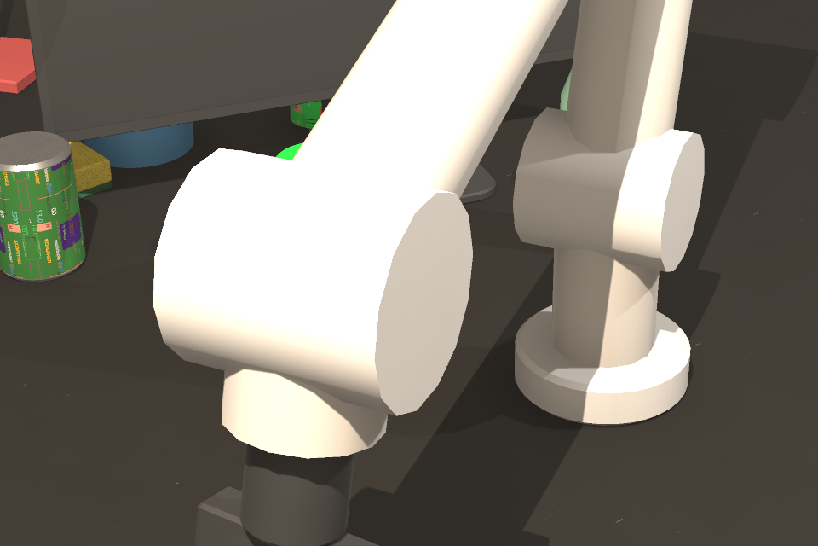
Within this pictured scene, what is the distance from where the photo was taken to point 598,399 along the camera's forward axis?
115.3cm

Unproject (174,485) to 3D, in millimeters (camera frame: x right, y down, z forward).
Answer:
(-163, 148, 1115)

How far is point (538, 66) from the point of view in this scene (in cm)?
175.7

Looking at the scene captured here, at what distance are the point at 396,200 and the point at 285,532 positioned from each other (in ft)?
0.55

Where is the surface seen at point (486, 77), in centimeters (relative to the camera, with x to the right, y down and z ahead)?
(3.7, -9.4, 76.8)

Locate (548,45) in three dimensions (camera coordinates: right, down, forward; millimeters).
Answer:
(132, -216, 1523)

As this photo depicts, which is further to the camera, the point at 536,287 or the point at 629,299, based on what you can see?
the point at 536,287

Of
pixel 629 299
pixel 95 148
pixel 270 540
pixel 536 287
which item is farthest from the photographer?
pixel 95 148

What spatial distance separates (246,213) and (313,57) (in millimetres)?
777

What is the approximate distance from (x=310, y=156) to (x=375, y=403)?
0.12m

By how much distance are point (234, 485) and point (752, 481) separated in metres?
0.36

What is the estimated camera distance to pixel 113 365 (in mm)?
1250

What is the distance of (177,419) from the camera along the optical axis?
1185mm

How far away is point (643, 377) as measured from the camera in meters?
1.16

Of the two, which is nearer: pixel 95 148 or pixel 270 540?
pixel 270 540

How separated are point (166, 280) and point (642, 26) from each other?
1.615 ft

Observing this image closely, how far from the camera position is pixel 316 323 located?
665 mm

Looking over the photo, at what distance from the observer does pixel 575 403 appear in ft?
3.81

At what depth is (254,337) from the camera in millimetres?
682

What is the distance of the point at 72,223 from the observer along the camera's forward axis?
4.460ft

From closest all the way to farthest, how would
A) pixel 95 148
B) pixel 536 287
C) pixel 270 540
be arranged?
pixel 270 540
pixel 536 287
pixel 95 148

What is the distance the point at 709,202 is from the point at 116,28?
55.4cm
